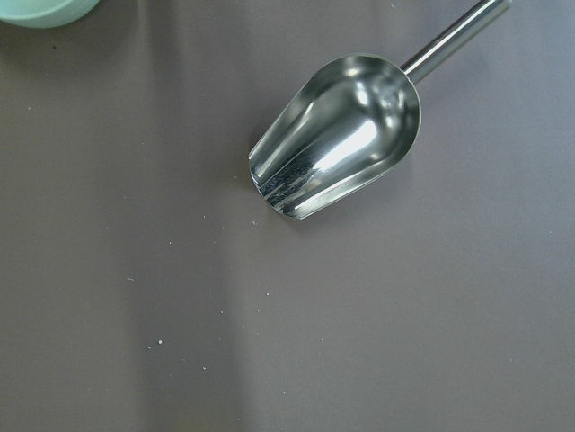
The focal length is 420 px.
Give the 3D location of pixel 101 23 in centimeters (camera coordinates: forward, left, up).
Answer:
(36.6, 16.5, 16.8)

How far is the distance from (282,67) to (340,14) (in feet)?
0.225

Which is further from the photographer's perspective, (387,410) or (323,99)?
(387,410)

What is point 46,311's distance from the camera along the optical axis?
1.193 feet

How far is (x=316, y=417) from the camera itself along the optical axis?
360 mm

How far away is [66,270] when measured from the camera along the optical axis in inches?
14.32

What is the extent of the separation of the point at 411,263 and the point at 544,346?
0.136 m

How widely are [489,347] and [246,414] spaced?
8.59 inches

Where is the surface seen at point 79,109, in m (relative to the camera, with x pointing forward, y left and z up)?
(0.365, 0.184, 0.093)

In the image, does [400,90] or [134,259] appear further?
[134,259]

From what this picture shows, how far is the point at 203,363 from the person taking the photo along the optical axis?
362 millimetres

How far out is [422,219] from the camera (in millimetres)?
361

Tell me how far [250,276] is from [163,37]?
0.223 meters

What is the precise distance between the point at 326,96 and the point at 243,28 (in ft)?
0.336

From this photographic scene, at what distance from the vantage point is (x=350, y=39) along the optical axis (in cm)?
36.3

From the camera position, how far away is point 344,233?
362mm

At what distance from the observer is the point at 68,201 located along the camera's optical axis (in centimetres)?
36.4

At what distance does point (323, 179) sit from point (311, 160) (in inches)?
0.74

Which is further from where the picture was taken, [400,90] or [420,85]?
[420,85]

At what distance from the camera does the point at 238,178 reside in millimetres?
363

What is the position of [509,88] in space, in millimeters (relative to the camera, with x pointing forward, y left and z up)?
(362, -193, 110)
